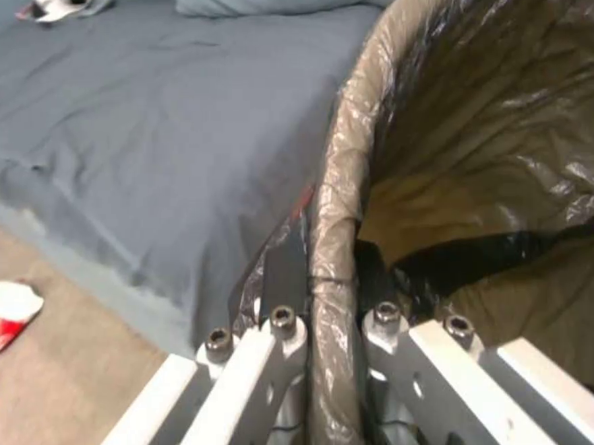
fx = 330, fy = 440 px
Input: distance from camera to pixel (547, 199)?
Output: About 21.4 cm.
Input: For the log: distance between pixel (360, 19) and pixel (404, 9)?
Output: Around 66.4 cm.
Input: From where this photo was taken, how far away is pixel (135, 304)?
Output: Estimated at 47.2 cm.
Input: For the log: distance between pixel (145, 176) and pixel (547, 199)?
Output: 44.1 cm
Input: Order pixel (467, 421) and pixel (165, 141) by distance to the camera: which is closest?
Output: Closer: pixel (467, 421)
